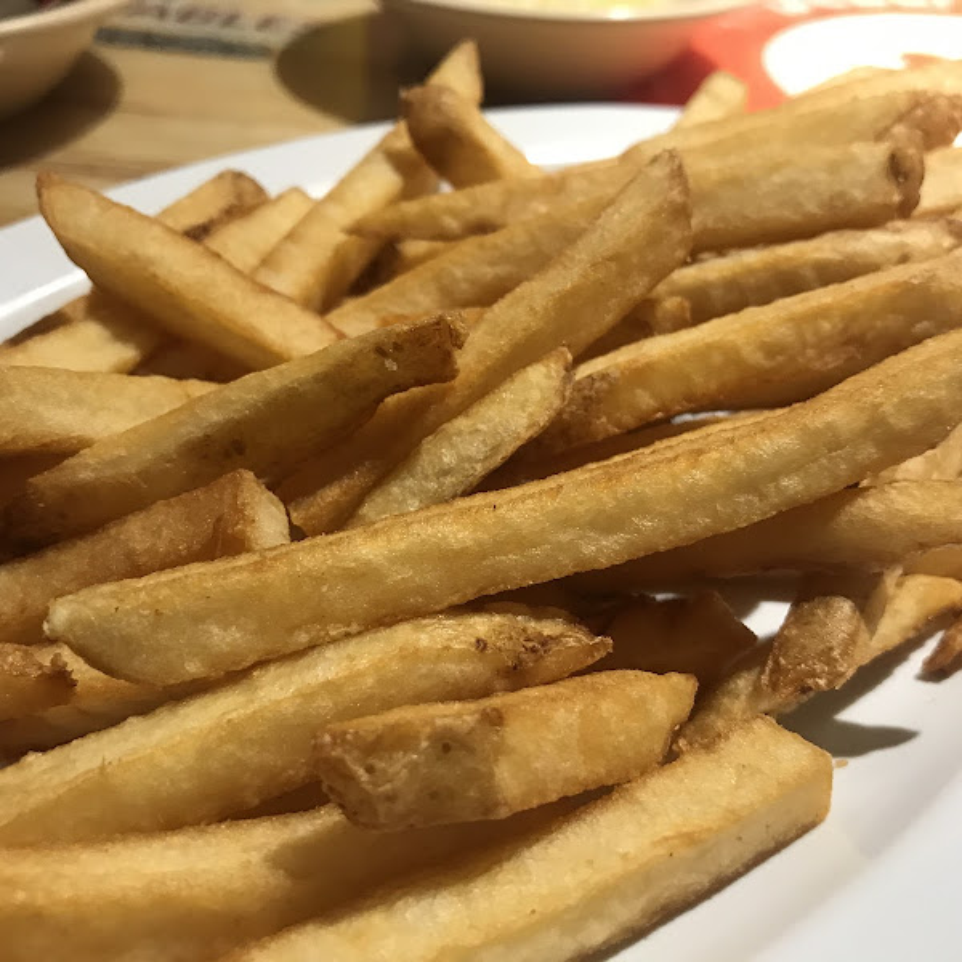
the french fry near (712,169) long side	96 millimeters
